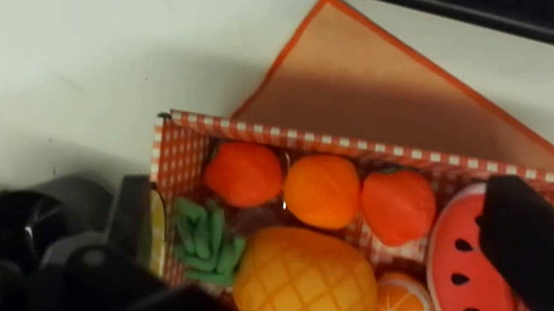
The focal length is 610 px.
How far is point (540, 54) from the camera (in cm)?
43.8
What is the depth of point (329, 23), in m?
0.47
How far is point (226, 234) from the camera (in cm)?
43.6
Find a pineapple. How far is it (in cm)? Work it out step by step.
Pixel: (304, 282)
Endpoints: (233, 282), (376, 282)
Size in pixels = 376 − 233 = 143 px
Physical size ≈ 9.6 cm
Depth = focal length × physical size / size in pixels = 610 × 9.6 / 143 = 41.0 cm
